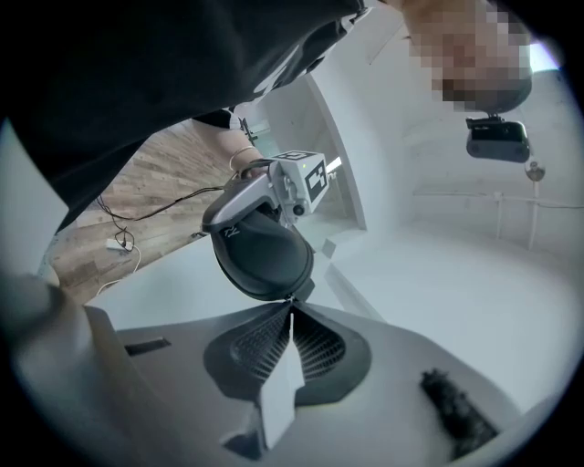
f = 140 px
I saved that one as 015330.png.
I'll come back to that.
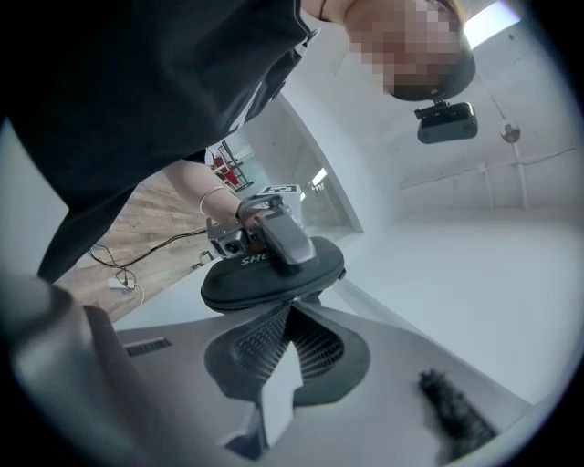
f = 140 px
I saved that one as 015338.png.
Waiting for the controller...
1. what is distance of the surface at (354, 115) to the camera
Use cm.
162 cm
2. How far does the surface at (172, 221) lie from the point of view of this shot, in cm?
130 cm
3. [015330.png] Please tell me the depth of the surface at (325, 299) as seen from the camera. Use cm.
127 cm
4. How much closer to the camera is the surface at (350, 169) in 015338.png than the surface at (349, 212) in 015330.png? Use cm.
195 cm
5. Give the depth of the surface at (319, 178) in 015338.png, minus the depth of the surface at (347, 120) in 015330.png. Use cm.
211 cm
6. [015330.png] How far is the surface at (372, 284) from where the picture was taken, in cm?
103 cm
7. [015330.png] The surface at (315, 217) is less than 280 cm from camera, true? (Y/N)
N
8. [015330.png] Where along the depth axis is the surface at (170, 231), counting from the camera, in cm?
102 cm
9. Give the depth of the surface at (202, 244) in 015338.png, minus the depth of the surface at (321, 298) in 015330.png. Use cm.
34 cm
